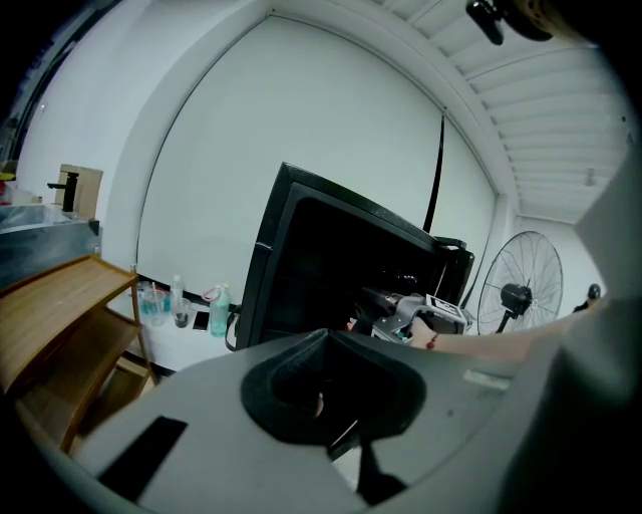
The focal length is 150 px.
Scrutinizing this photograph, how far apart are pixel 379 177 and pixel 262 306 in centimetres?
91.5

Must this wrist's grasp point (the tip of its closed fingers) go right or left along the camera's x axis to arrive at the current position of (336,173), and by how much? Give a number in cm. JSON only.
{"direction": "right", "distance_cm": 6.3}

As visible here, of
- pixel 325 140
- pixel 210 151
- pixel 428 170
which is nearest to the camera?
pixel 210 151

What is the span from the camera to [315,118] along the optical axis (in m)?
0.63

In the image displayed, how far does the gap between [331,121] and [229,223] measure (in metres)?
0.75

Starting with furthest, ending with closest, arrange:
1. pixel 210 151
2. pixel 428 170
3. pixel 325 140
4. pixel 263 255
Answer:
pixel 428 170, pixel 325 140, pixel 210 151, pixel 263 255

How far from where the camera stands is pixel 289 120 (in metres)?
0.60

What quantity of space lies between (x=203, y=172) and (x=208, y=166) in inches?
1.44

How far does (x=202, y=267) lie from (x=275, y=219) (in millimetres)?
696

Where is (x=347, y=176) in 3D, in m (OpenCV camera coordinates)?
(0.131, -0.428, 0.747)

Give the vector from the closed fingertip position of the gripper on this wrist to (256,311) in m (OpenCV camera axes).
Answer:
(-0.099, 0.022, 0.080)

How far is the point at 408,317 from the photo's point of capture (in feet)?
0.59

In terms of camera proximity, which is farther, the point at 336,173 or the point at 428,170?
the point at 428,170

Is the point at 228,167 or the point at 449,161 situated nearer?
the point at 228,167

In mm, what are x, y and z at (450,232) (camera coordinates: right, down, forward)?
(1153, -217, 1120)

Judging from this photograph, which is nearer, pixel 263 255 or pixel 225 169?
pixel 263 255

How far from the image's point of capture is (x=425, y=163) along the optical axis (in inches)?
35.53

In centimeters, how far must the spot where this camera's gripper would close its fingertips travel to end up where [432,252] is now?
28.2

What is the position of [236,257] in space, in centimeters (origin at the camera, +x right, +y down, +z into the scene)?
(-41.2, 0.5, 66.3)

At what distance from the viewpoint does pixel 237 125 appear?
536 millimetres

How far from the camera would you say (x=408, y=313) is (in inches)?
7.15

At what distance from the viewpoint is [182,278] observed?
59.6 cm

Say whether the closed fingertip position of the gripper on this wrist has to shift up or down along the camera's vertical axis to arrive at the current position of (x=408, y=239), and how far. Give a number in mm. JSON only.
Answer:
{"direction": "up", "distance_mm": 83}

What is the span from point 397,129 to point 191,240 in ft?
4.54

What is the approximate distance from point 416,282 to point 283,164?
351mm

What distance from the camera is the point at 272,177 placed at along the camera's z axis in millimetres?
642

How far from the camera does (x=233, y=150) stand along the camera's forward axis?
1.841 ft
